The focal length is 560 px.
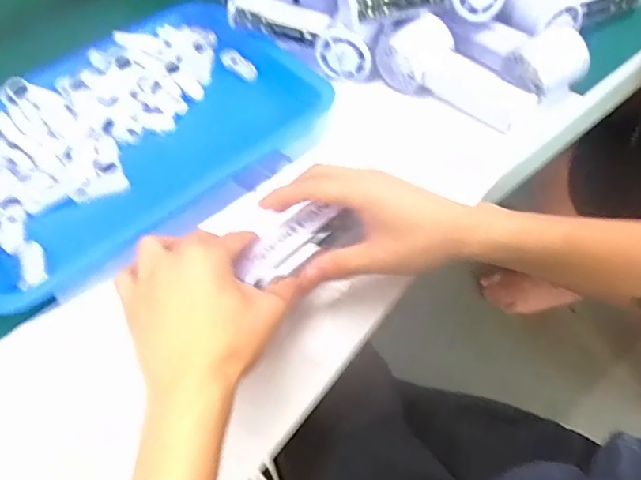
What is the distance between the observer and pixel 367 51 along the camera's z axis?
0.512 metres

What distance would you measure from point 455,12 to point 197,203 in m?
0.298

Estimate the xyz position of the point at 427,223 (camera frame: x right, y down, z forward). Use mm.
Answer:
(70, -11, 361)

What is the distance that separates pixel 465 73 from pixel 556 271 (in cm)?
21.2

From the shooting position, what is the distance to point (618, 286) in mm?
372

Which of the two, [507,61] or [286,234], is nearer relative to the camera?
[286,234]

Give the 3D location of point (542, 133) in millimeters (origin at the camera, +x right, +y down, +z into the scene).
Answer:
(206, -98, 496)

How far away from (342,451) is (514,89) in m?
0.336

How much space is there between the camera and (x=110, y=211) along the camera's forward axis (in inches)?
19.24

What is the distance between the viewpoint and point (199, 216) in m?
0.476

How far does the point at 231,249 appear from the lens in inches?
13.89

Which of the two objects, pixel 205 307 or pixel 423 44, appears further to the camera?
pixel 423 44

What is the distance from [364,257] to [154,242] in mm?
138

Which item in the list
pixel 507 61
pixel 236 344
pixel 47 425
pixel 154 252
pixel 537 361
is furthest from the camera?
pixel 537 361

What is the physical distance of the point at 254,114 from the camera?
547 mm

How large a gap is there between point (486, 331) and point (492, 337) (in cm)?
1.6

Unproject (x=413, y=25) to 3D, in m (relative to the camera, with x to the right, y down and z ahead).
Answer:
(0.088, -0.202, 0.505)

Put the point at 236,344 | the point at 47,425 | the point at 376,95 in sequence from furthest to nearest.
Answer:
the point at 376,95
the point at 47,425
the point at 236,344

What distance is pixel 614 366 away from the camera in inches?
42.53

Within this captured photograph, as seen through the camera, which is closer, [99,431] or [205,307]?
[205,307]

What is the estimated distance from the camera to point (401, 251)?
0.368 m

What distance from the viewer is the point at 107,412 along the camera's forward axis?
426 millimetres

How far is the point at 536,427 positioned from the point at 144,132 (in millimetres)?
448
